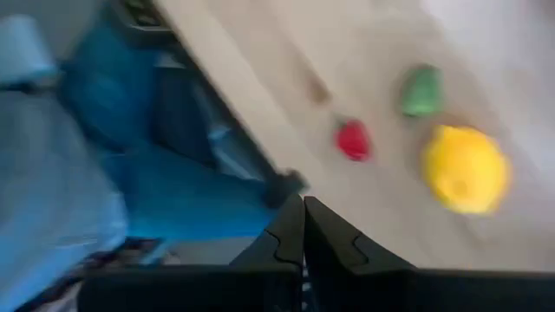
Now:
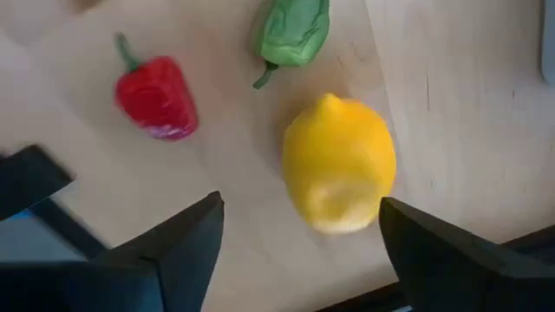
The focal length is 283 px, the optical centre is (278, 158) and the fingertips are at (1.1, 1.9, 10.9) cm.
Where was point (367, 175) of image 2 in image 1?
[475, 174]
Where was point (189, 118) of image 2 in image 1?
[368, 148]
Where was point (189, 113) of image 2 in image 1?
[368, 147]
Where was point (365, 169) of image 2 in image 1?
[474, 170]
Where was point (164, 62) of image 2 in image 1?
[355, 122]
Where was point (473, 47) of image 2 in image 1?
out of view
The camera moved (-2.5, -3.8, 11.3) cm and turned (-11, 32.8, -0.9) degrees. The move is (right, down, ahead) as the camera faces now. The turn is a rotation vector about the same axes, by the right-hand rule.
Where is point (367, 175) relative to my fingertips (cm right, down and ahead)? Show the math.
In image 1: (475, 174)
Lens distortion: small
With the camera's turn undone = (475, 174) rotated by (11, -32.8, 0.9) degrees = (288, 121)
Parallax in x = 288 - 367 = -79 px
Pixels from centre = 288 - 278 = 10 px
Depth = (focal length * move right - pixels from centre * move ahead) / parallax = (283 * (-2.5) - 10 * 11.3) / (-79) = (-707.5 - 113) / (-79) = -820.5 / (-79) = 10.4 cm
Right of the camera = (x - centre x) * depth / focal length = (367 - 278) * 10.4 / 283 = 3.3 cm
Down from the camera = (y - centre y) * depth / focal length = (175 - 158) * 10.4 / 283 = 0.6 cm
Offset = (right, down, depth) - fingertips = (3.3, 0.6, 10.4) - (1.1, 1.9, 10.9) = (2.2, -1.3, -0.5) cm
If I closed now, would that point be between the fingertips? maybe
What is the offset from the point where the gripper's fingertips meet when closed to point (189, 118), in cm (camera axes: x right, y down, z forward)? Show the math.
In image 1: (368, 148)
Lens distortion: small
With the camera's turn undone = (368, 148) rotated by (11, -32.8, 0.9) degrees = (202, 92)
Parallax in y = 92 - 118 = -26 px
Pixels from centre = 92 - 158 = -66 px
Depth = (focal length * move down - pixels from centre * move ahead) / parallax = (283 * (-3.8) - (-66) * 11.3) / (-26) = (-1075.4 - (-745.8)) / (-26) = -329.6 / (-26) = 12.7 cm
Right of the camera = (x - centre x) * depth / focal length = (189 - 278) * 12.7 / 283 = -4.0 cm
Down from the camera = (y - centre y) * depth / focal length = (118 - 158) * 12.7 / 283 = -1.8 cm
Offset = (right, down, depth) - fingertips = (-4.0, -1.8, 12.7) - (1.1, 1.9, 10.9) = (-5.1, -3.7, 1.8) cm
If I closed now, would that point be between the fingertips? no
